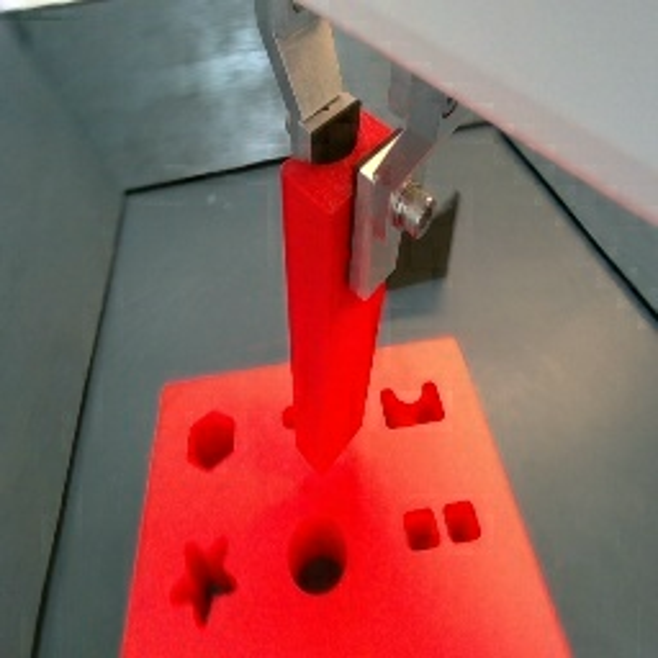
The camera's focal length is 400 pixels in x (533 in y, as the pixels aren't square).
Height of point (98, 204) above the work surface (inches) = 0.9
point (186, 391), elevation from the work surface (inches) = 2.0
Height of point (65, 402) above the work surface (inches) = 0.7
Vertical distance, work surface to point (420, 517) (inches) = 1.7
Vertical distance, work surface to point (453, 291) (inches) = 0.0
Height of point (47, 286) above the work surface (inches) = 1.9
